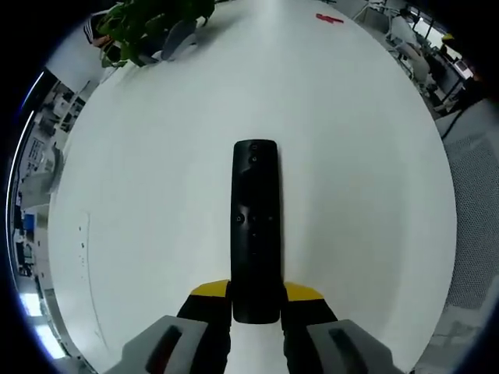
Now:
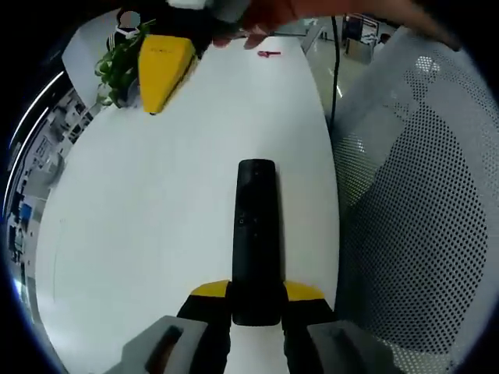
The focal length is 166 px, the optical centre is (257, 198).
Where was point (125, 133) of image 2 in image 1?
[183, 90]
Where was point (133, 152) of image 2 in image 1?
[238, 119]
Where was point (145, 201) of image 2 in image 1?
[337, 213]
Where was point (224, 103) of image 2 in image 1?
[353, 75]
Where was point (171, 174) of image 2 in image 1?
[361, 170]
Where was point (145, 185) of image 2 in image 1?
[322, 186]
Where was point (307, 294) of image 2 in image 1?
on the gripper
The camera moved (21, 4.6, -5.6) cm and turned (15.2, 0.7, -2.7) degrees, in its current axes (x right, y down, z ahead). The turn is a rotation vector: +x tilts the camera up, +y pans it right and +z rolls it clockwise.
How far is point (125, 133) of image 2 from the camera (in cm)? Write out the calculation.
Same point in image 1: (183, 90)
Lens distortion: too large to triangulate
Depth by eye ≈ 27.7 cm
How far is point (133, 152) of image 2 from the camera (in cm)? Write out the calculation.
Same point in image 1: (238, 119)
Lens distortion: too large to triangulate
Depth by eye ≈ 23.3 cm
